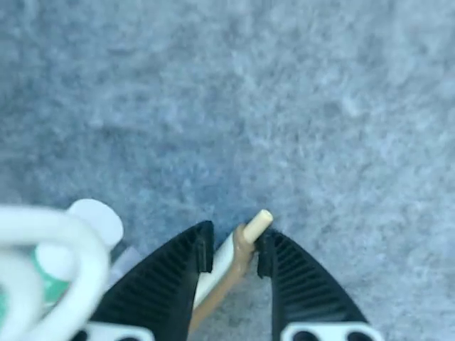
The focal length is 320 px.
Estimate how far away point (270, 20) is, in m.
0.095
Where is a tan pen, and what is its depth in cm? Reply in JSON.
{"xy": [246, 231], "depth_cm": 11.4}
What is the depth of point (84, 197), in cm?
11.9
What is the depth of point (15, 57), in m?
0.102
